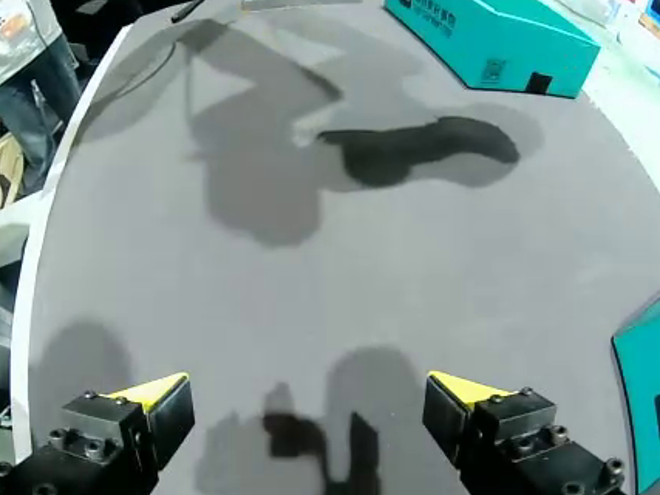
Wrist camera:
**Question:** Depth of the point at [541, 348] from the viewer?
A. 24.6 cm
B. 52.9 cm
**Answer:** A

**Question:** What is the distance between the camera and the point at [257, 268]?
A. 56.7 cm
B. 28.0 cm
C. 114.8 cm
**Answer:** B

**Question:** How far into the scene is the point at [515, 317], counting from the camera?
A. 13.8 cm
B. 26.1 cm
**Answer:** B

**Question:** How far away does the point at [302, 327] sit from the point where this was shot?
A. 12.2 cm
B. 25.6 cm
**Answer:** B

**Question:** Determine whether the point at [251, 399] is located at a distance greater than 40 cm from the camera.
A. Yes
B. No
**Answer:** B

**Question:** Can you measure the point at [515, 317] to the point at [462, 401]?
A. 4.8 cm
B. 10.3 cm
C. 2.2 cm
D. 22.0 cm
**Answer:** D

